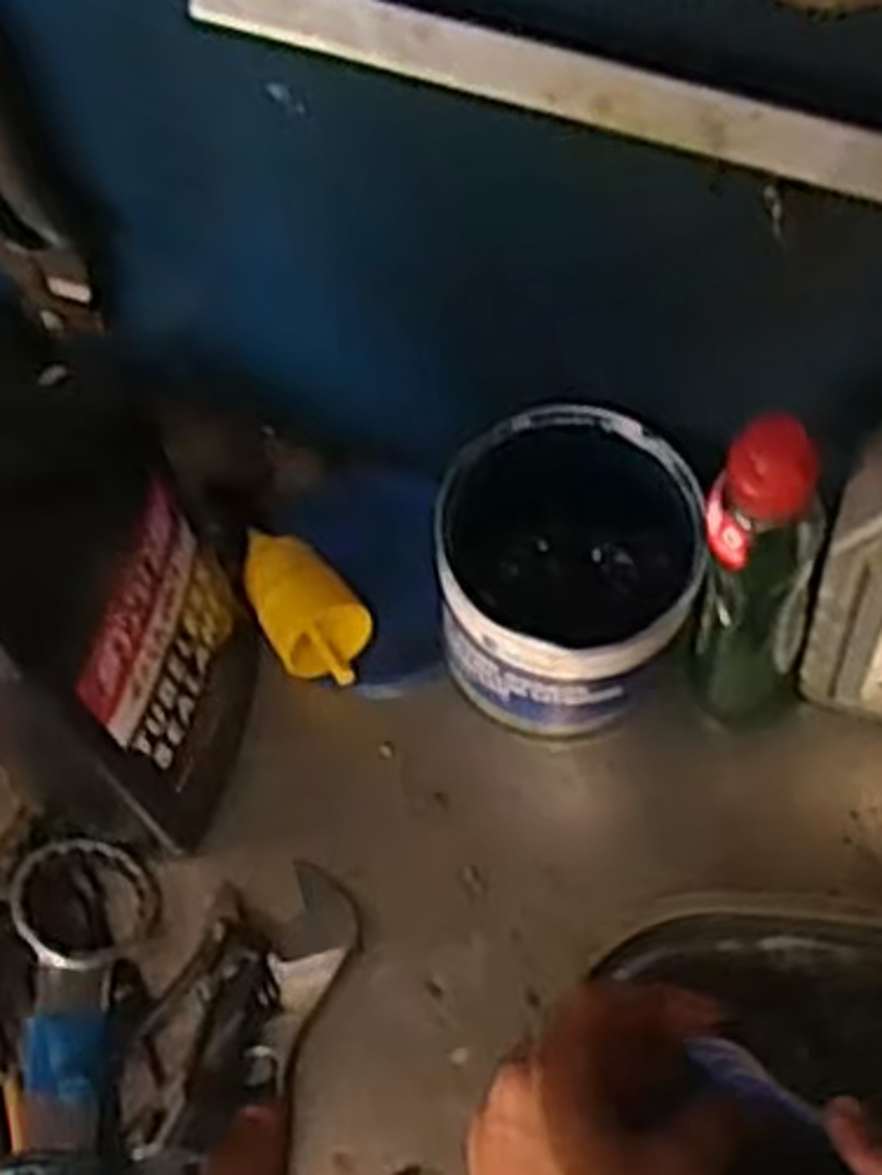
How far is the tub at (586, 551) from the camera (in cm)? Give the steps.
Opposite edges: (565, 403), (565, 739)
Actual size ≈ 13.6 cm
Size in the image = 739 - 403 = 336 px
Focal length ≈ 1490 px
Depth = focal length · actual size / size in the image = 1490 · 13.6 / 336 = 60.3 cm
